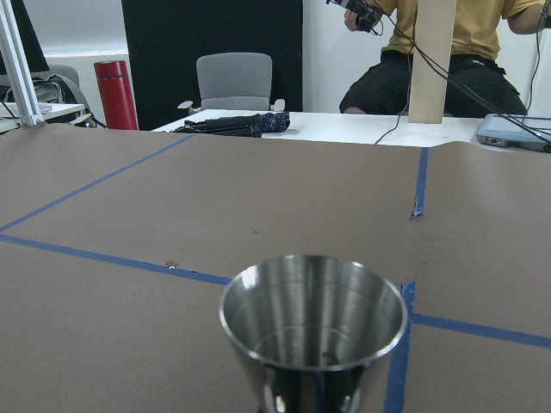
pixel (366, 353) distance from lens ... 0.159m
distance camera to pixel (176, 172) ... 0.561m
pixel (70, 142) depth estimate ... 0.733m
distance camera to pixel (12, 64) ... 0.758m
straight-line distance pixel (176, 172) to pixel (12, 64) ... 0.470m
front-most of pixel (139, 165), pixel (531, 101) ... Pixel (139, 165)
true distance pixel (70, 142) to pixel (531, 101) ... 2.301m
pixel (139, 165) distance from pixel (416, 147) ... 0.418m
